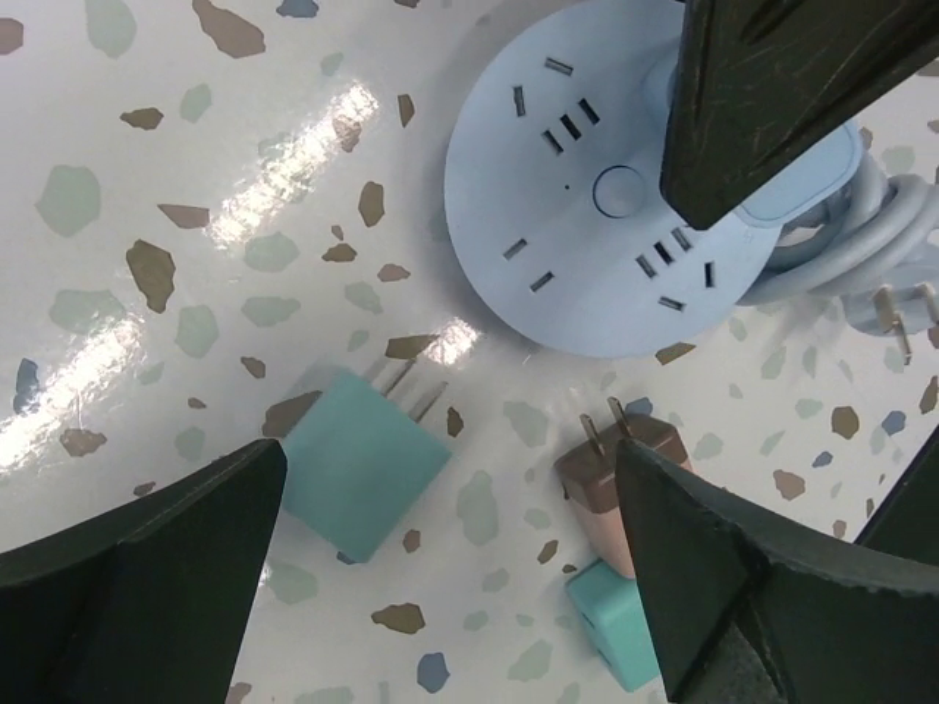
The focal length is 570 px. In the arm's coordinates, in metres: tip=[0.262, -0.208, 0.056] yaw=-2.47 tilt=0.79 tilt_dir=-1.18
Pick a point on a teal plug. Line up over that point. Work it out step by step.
Teal plug: at (363, 461)
Spot straight below the gripper: (430, 433)
Gap right in the picture ≈ -0.020 m
Gap up in the picture ≈ -0.007 m
Picture right, in the arm's axes = (cos(yaw), sin(yaw)) = (cos(-2.47), sin(-2.47)) = (-0.783, -0.622)
Picture up, in the arm's axes = (-sin(yaw), cos(yaw)) = (0.622, -0.783)
Move = gap right * picture right + gap up * picture up = -0.020 * (-0.783, -0.622) + (-0.007) * (0.622, -0.783) = (0.011, 0.018) m
New position = tip + move = (0.262, -0.208) + (0.011, 0.018) = (0.273, -0.190) m
Distance to move = sqrt(0.011^2 + 0.018^2) = 0.021 m
Lined up before the move (within 0.02 m)? 0.021 >= 0.02, so no
